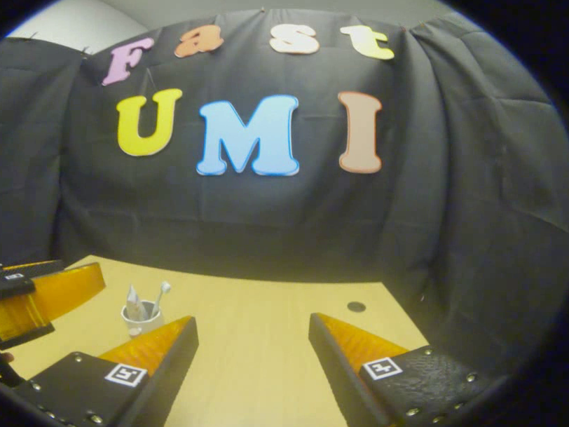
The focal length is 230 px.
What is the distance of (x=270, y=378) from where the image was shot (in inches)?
11.63

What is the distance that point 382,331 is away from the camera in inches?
17.13

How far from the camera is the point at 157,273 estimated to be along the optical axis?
0.648 meters

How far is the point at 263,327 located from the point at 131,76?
1.258 m

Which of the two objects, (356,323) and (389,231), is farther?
(389,231)

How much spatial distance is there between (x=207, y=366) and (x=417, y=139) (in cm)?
94.3

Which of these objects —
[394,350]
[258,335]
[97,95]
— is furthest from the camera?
[97,95]

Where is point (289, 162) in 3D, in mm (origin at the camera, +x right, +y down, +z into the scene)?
(20, -188, 718)

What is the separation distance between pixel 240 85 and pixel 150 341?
88.0cm

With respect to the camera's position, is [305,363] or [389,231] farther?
[389,231]

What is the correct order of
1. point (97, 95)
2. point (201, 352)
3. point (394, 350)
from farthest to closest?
point (97, 95), point (201, 352), point (394, 350)

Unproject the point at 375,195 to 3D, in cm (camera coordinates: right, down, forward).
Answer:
(31.0, -6.8, 71.4)

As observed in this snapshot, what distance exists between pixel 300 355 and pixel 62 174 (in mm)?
1380

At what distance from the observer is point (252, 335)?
1.376ft

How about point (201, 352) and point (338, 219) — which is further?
point (338, 219)

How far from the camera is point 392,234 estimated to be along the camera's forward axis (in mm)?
725

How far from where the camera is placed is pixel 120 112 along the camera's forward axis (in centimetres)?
69.9

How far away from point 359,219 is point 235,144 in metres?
0.508

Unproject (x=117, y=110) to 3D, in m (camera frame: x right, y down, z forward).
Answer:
(-0.713, -0.544, 0.693)

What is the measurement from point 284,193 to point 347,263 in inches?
13.78

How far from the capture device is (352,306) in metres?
0.559

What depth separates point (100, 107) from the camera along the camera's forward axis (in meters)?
0.674

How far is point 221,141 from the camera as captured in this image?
2.400 ft
